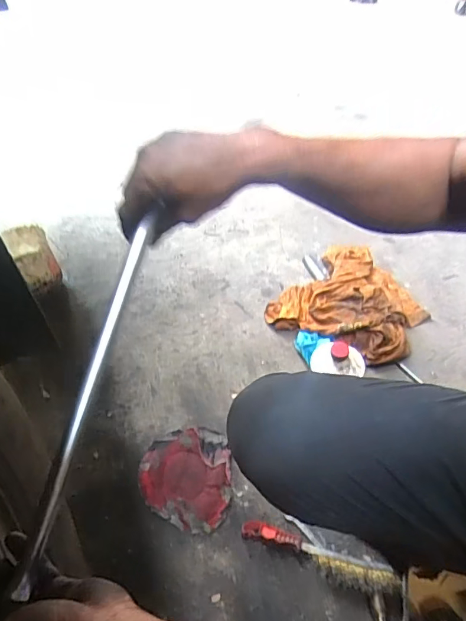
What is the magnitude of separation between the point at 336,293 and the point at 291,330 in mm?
132

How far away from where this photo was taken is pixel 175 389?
0.916m

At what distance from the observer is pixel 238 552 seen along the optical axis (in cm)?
70.8

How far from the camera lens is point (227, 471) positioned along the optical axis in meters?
0.777

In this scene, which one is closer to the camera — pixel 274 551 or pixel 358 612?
pixel 358 612

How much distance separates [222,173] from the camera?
374mm

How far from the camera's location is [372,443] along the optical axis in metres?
0.381

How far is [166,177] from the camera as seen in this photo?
374mm

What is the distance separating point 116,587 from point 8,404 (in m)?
0.249

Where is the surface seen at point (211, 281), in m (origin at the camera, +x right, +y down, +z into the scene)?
(-0.057, -0.076, 1.127)

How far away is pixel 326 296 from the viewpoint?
980mm

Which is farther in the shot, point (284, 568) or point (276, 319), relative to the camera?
point (276, 319)

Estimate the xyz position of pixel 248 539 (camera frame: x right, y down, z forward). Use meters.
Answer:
(0.024, 0.363, 0.703)

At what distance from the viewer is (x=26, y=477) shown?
0.507 metres

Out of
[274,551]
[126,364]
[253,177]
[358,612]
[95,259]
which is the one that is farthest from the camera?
[95,259]

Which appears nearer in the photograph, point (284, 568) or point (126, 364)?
point (284, 568)

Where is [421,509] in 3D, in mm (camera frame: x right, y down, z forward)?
(160, 169, 378)

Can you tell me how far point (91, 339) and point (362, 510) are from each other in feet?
2.480

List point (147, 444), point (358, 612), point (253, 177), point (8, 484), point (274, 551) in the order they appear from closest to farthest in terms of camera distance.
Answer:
point (253, 177) → point (8, 484) → point (358, 612) → point (274, 551) → point (147, 444)

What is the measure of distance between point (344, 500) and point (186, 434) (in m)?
0.492

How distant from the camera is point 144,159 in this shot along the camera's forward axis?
1.227ft

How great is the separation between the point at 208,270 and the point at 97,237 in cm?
35.7

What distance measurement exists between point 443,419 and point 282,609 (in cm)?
44.7
